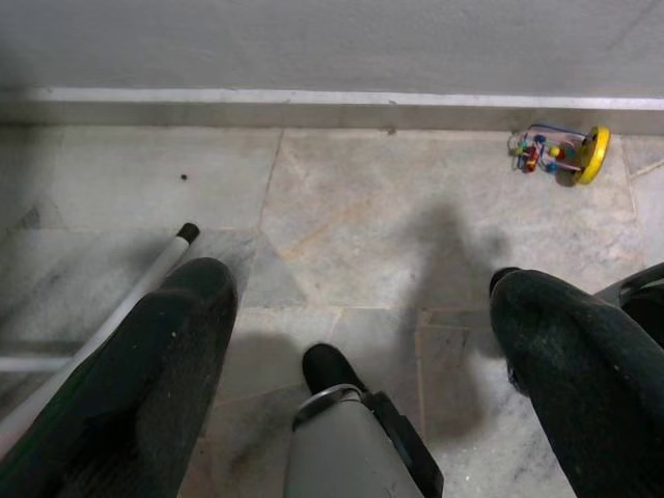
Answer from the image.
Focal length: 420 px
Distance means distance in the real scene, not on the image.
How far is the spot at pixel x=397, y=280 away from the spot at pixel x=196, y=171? Approximately 14.5 inches.
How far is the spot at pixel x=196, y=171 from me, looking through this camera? 26.7 inches, roughly.
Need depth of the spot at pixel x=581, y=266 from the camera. 25.9 inches, roughly.
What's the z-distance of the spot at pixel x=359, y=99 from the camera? Roughly 23.8 inches.
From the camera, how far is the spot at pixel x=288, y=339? Roughly 25.3 inches from the viewpoint.
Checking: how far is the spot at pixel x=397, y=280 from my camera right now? 25.8 inches or so.
